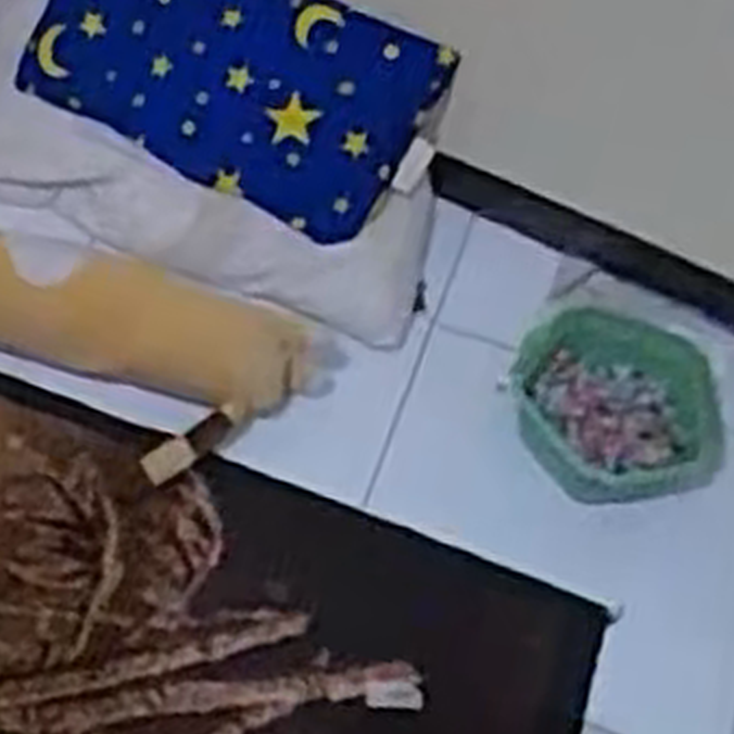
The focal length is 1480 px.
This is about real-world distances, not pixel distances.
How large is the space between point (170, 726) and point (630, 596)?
472mm

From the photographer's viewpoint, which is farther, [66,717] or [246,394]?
[246,394]

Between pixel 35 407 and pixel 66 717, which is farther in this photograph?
pixel 35 407

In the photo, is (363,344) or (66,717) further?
(363,344)

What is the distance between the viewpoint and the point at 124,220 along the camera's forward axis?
5.372ft

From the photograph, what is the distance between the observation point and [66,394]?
1.54m

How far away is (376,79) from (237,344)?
0.35 metres

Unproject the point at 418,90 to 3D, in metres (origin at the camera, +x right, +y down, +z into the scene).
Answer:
(0.056, -0.304, 1.622)

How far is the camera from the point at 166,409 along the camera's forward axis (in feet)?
4.98

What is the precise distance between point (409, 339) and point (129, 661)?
1.558 feet

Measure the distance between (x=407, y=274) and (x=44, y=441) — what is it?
0.44 m

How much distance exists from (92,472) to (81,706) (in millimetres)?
244

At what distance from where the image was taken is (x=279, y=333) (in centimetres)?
146.7

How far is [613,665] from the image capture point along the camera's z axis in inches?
58.71

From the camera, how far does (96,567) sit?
4.718ft

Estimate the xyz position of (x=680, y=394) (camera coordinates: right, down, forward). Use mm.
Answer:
(323, 26, 1606)

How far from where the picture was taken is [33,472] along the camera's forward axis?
1.49 metres

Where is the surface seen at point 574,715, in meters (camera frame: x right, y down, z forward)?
(0.192, 0.328, 1.476)

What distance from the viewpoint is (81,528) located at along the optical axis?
4.802 feet

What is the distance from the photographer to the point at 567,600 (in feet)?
5.08

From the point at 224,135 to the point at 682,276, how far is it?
0.55 metres
